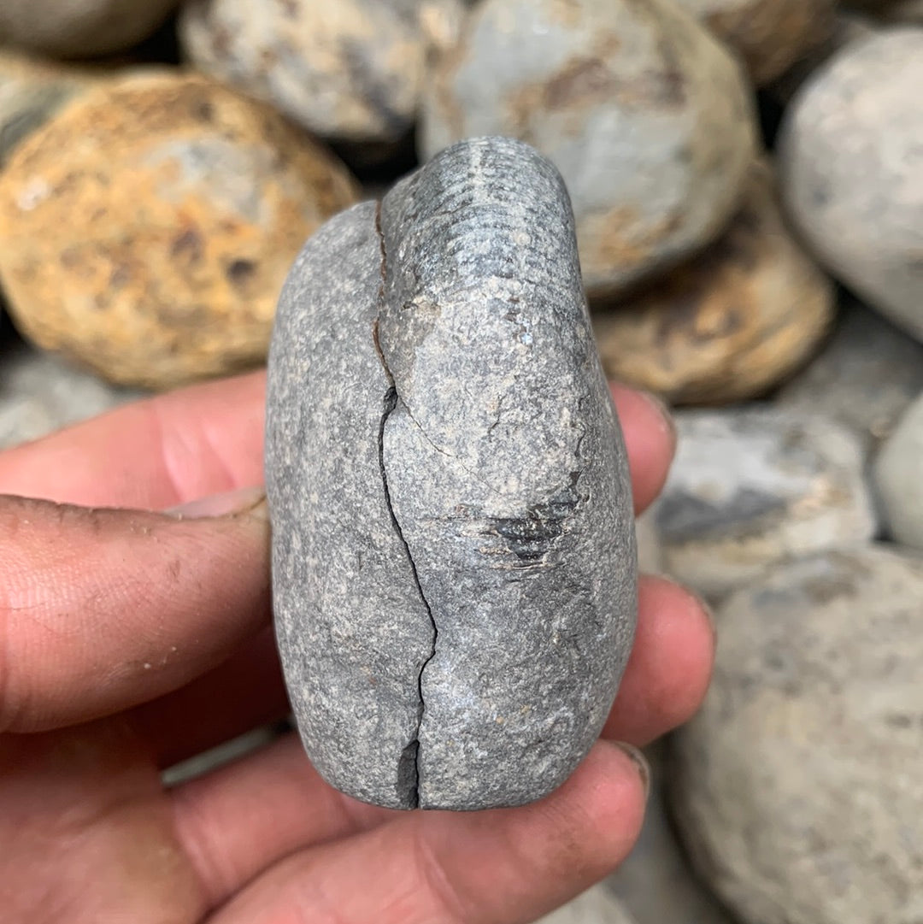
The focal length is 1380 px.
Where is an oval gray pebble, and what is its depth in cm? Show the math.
Location: (446, 493)
Edges: (446, 151), (451, 808)
Size in the image = √((451 - 446)² + (808 - 151)²) = 657 px
Physical size ≈ 8.7 cm
Depth = focal length · physical size / size in the image = 1380 · 8.7 / 657 = 18.3 cm
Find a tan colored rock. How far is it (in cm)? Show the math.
Location: (722, 313)
Edges: (623, 379), (806, 256)
Size in the image = √((806 - 623)² + (379 - 256)²) = 220 px
Physical size ≈ 4.8 cm
Depth = focal length · physical size / size in the image = 1380 · 4.8 / 220 = 30.1 cm
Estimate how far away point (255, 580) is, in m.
0.214
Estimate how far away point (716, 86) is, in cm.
26.7
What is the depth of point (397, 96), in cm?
29.0
